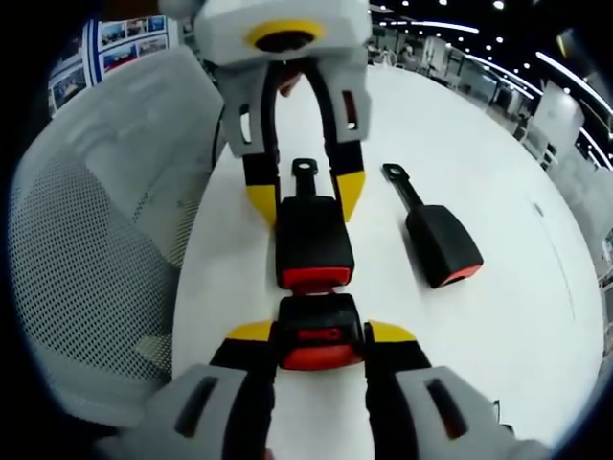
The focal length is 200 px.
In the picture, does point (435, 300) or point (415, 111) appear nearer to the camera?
point (435, 300)

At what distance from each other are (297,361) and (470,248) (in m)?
0.15

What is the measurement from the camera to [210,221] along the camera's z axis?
173 mm

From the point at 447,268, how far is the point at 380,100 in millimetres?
445

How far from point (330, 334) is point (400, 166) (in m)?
0.21

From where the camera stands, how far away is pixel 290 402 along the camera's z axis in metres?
0.10

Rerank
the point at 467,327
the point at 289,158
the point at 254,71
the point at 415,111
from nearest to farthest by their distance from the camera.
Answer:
the point at 254,71
the point at 467,327
the point at 289,158
the point at 415,111

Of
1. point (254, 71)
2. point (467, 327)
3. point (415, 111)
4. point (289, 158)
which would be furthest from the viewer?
point (415, 111)

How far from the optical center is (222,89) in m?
0.09

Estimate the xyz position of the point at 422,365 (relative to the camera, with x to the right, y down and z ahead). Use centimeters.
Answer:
(4.4, 5.3, 6.0)

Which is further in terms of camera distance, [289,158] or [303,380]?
[289,158]

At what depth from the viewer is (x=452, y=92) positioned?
76.3cm

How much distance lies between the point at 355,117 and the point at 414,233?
10.6 cm

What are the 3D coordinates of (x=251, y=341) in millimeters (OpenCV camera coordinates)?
(-28, 49, 81)

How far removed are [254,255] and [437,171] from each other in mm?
253

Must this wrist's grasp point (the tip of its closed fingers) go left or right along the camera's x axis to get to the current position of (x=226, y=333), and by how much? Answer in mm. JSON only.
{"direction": "left", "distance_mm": 64}

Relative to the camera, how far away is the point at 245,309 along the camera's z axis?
0.13m

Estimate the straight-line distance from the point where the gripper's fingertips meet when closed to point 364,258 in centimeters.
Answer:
6.5

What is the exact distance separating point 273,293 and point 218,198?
11.6cm

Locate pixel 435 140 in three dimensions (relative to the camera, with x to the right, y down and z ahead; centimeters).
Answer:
(22.1, -16.9, 29.0)

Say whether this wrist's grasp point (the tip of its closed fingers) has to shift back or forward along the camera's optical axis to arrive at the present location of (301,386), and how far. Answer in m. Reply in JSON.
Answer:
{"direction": "back", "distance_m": 0.023}

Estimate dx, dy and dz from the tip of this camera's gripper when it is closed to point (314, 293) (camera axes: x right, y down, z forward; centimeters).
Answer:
(-0.3, -2.3, 0.3)

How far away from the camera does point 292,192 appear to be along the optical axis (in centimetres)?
19.6

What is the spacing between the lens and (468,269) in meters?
0.12

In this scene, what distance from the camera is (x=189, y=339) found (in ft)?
0.37

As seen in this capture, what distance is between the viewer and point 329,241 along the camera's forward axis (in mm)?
133

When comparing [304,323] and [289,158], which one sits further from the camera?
[289,158]
